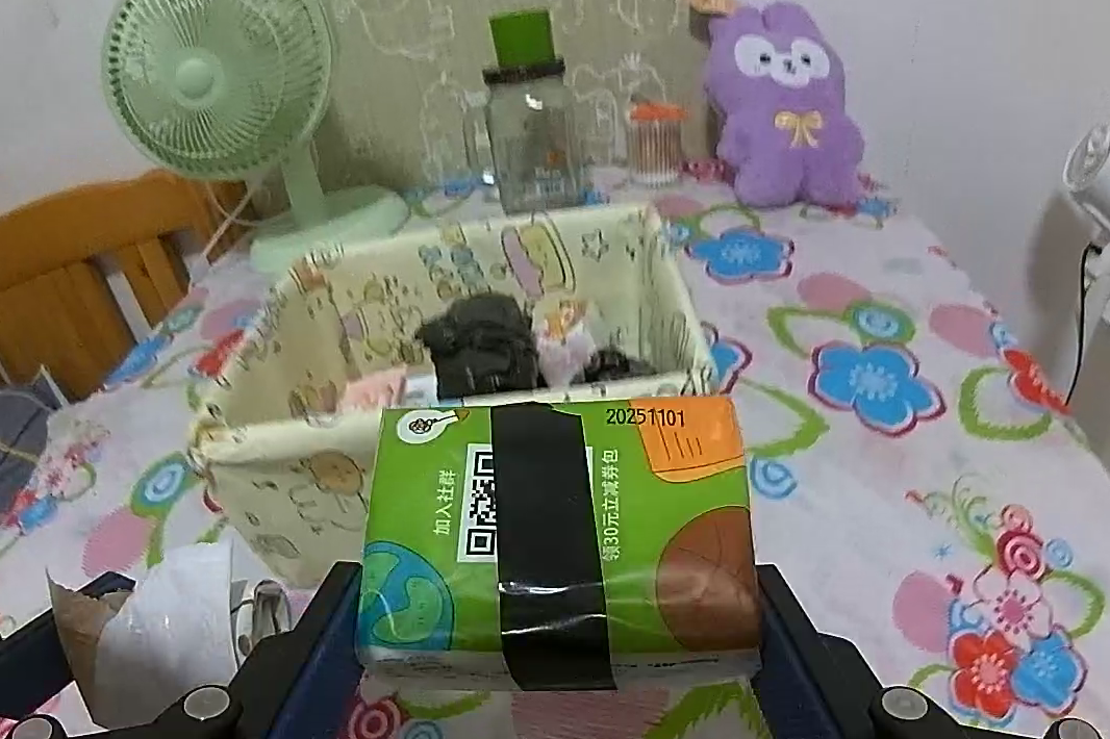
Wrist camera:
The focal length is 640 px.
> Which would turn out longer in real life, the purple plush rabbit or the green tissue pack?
the purple plush rabbit
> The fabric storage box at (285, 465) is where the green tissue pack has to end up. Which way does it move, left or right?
left
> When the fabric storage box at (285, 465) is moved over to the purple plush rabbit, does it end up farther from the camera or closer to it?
farther
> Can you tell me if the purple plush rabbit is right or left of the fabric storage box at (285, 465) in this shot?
right
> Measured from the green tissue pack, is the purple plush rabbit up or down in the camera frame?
up
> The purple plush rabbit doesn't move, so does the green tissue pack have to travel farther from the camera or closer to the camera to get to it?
farther
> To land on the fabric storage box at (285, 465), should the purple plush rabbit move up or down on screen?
down
